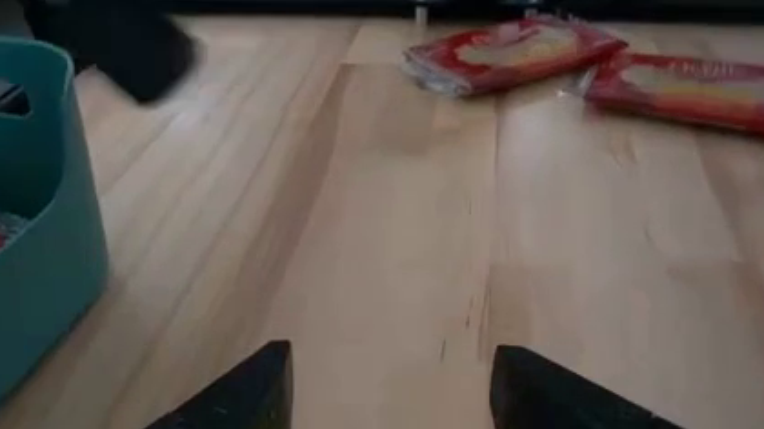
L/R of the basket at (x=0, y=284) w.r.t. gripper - Left.
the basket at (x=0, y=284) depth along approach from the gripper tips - 0.124m.
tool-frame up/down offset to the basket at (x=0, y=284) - Down 0.030m.
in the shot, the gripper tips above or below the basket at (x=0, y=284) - Below.
